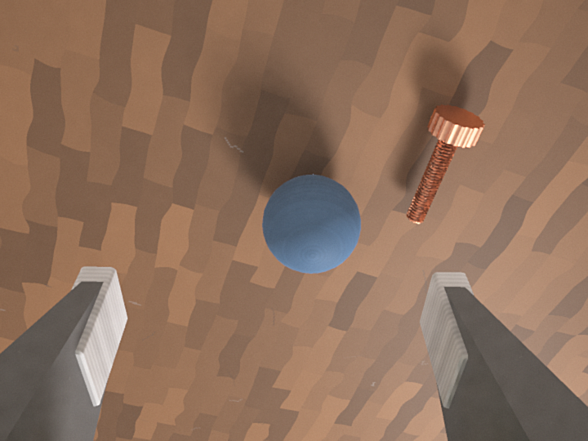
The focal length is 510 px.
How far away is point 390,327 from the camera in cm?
27.2

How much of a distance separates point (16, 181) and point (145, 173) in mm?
56

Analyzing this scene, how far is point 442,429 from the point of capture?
331 millimetres

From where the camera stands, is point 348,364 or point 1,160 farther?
point 348,364

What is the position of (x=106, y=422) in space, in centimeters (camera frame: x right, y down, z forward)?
(-12.1, 13.0, 32.6)

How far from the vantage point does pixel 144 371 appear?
0.295 m

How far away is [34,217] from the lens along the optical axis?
0.228 metres

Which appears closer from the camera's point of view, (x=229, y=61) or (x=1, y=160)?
(x=229, y=61)

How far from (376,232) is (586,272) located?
10.8 cm

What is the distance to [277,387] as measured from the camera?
0.304 metres

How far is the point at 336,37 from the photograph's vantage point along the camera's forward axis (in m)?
0.181

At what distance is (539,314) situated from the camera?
0.872 feet

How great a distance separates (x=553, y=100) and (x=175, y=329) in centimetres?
20.9

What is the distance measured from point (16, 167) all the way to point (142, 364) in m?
0.134

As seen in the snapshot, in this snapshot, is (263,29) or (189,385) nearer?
(263,29)

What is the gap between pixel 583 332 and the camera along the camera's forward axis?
0.899 ft

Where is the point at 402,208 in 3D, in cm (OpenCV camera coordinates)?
(4.8, -0.5, 22.5)
